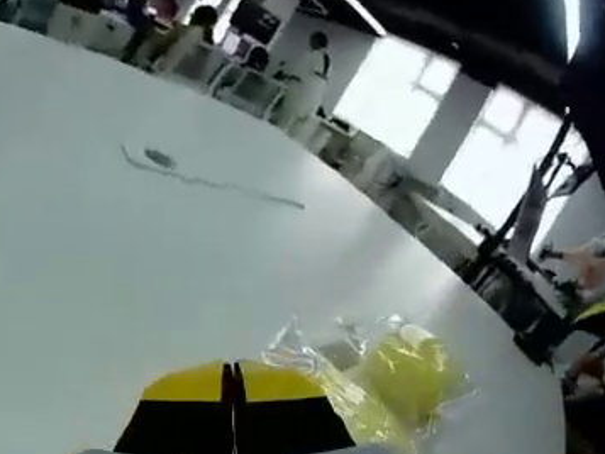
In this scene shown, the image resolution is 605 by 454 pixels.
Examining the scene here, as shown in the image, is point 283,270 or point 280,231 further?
point 280,231

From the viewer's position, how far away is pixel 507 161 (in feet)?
14.257

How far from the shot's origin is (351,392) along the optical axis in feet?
0.753

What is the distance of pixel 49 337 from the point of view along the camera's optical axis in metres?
0.132

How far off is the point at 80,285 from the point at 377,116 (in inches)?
225.49

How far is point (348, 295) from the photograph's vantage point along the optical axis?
375 millimetres

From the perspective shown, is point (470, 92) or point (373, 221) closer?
point (373, 221)

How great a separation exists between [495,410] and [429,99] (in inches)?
213.51

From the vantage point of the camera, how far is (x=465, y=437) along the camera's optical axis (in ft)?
0.847

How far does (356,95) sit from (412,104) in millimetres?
1005

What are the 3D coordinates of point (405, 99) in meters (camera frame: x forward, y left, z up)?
(5.221, -1.683, 1.933)

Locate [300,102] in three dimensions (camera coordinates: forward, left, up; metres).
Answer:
(3.474, -0.009, 1.246)

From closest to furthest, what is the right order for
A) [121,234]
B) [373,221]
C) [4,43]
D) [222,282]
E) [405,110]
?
[121,234]
[222,282]
[4,43]
[373,221]
[405,110]

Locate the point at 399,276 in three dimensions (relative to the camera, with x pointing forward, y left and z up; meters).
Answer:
(0.533, -0.149, -0.077)

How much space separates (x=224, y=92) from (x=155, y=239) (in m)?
3.018

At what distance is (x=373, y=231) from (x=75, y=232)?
1.854 ft

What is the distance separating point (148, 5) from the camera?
8.509 feet

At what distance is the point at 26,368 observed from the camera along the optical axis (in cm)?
11.1

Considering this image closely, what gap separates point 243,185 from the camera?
0.480m

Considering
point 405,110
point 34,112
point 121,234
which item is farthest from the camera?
point 405,110

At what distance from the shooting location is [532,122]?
413.2cm

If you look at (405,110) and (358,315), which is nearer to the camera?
(358,315)

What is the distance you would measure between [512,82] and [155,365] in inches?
212.79
